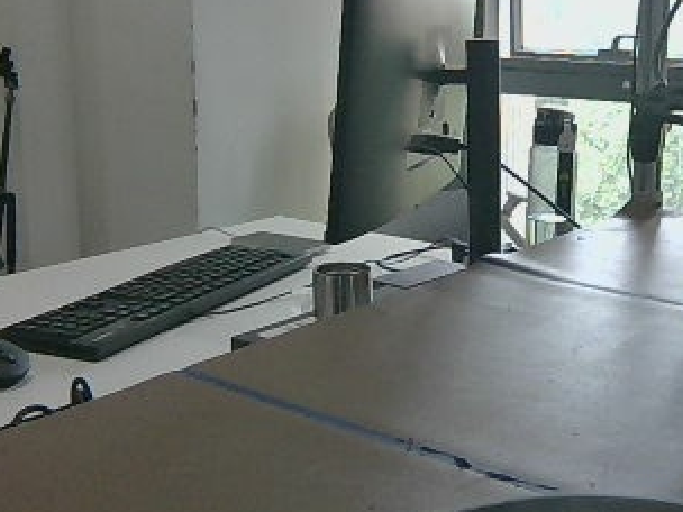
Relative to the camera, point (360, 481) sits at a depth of 62.8 centimetres.
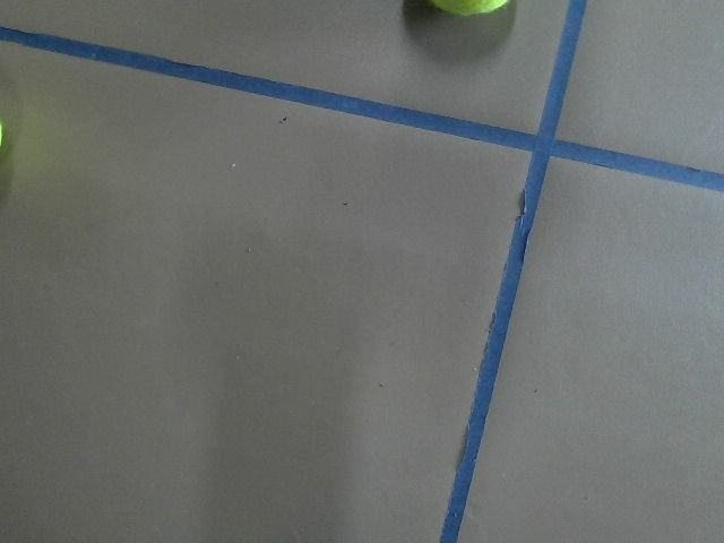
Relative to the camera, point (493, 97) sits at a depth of 31.7 centimetres.
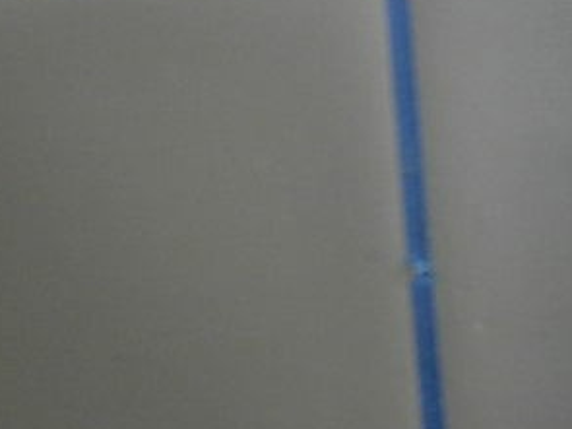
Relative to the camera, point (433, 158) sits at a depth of 37.2 centimetres.
